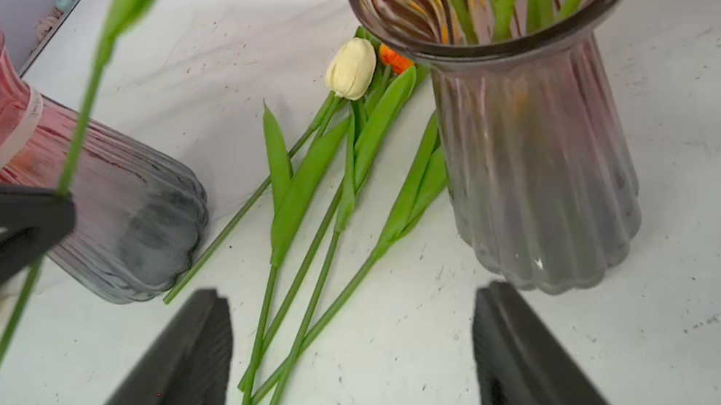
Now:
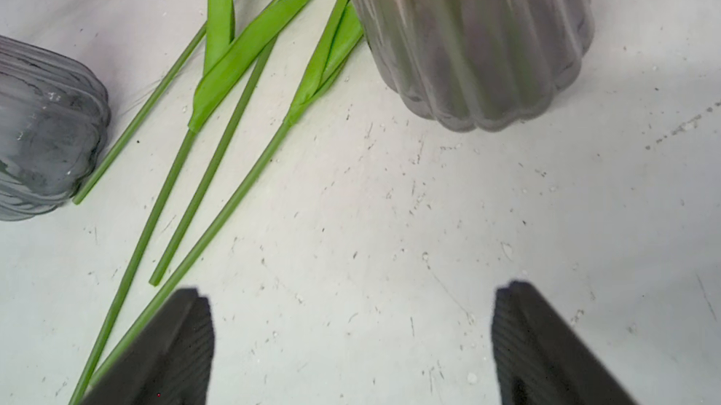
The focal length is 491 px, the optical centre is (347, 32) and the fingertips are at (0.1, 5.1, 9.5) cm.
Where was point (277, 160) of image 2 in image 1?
[359, 289]
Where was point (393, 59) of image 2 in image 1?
[478, 225]
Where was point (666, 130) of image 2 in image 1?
[702, 318]
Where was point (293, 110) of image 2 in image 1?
[379, 246]
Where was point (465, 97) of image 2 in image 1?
[531, 263]
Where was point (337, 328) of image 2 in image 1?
out of view
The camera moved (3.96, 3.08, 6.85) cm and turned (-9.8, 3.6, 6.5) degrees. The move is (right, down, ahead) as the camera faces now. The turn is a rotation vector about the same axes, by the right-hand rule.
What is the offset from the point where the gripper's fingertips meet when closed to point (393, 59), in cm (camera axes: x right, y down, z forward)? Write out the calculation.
Match in image 1: (478, 225)
Lens distortion: small
Without the rotation = (478, 225) rotated by (9.8, -3.6, -6.5) degrees = (455, 118)
Disparity in x = 455 - 393 = 62 px
Pixels from centre = 455 - 347 = 108 px
Depth = (focal length * move right - pixels from centre * move ahead) / disparity = (491 * 3.96 - 108 * 6.85) / 62 = (1944.36 - 739.8) / 62 = 1204.56 / 62 = 19.4 cm
Right of the camera = (x - centre x) * depth / focal length = (393 - 347) * 19.4 / 491 = 1.8 cm
Down from the camera = (y - centre y) * depth / focal length = (59 - 32) * 19.4 / 491 = 1.1 cm
Offset = (right, down, depth) - fingertips = (1.8, 1.1, 19.4) - (0.1, 5.1, 9.5) = (1.7, -4.0, 9.9) cm
If I closed now, would that point be between the fingertips? no
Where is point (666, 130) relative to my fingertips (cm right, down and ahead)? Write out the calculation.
Match in image 1: (702, 318)
Lens distortion: small, but non-square pixels can throw off triangulation
Depth: about 20.9 cm
Right of the camera: about 13.7 cm
Down from the camera: about 3.9 cm
Offset = (right, down, depth) - fingertips = (13.7, 3.9, 20.9) - (0.1, 5.1, 9.5) = (13.6, -1.2, 11.4) cm
If I closed now, would that point be between the fingertips? no
